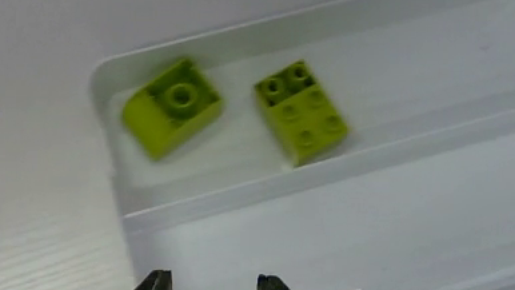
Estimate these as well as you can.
Going by the photo, to move the white tray seen at 483,181 to where the lime green curved brick seen at 179,103 is, would you go right or left?
Left
To get the white tray seen at 483,181 to the lime green curved brick seen at 179,103, which way does it have to go in the frame: down or up?
Up
Is the lime green curved brick seen at 179,103 too wide to be grasped by fingers that can open only to 100 mm?
Nope
